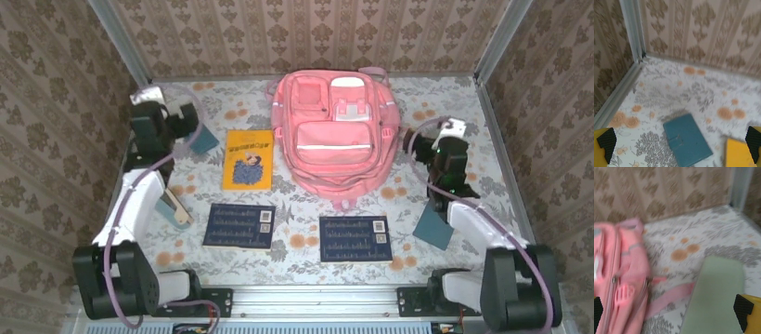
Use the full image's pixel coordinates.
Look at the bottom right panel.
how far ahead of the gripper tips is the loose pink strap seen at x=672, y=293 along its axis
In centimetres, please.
14.1 cm
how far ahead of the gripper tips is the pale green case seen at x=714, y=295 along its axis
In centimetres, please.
9.1 cm
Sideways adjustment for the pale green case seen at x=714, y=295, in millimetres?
right: 74 mm
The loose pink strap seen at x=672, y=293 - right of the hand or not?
yes
